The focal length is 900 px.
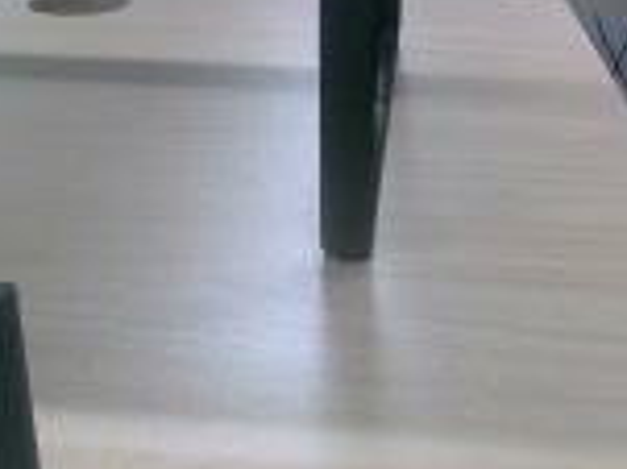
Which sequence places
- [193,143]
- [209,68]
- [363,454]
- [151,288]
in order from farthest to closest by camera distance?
[209,68], [193,143], [151,288], [363,454]

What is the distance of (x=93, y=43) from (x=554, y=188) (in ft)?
0.729

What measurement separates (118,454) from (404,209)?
119mm

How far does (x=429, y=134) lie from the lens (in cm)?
31.0

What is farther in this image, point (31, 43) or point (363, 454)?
point (31, 43)

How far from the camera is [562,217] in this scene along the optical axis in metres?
0.255

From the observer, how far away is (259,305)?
21.4cm

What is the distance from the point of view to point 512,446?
0.170 m

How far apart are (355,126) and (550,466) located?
8.6 cm

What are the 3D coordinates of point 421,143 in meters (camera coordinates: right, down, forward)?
(0.037, -0.030, 0.302)

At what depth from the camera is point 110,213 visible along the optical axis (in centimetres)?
25.6

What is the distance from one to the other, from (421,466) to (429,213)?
0.105 meters

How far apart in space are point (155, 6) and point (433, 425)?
1.111 feet

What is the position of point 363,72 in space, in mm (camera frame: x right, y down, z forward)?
(11, -35, 198)

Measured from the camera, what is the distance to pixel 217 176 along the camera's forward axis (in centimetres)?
27.9

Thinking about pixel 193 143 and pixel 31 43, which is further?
pixel 31 43

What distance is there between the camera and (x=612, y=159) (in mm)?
292

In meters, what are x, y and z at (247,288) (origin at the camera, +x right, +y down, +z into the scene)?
(-0.016, 0.013, 0.221)

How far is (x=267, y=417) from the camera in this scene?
0.178 meters

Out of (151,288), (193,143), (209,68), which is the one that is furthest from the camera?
(209,68)

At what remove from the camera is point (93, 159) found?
11.36 inches

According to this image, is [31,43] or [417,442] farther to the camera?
[31,43]

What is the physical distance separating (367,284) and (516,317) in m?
0.038
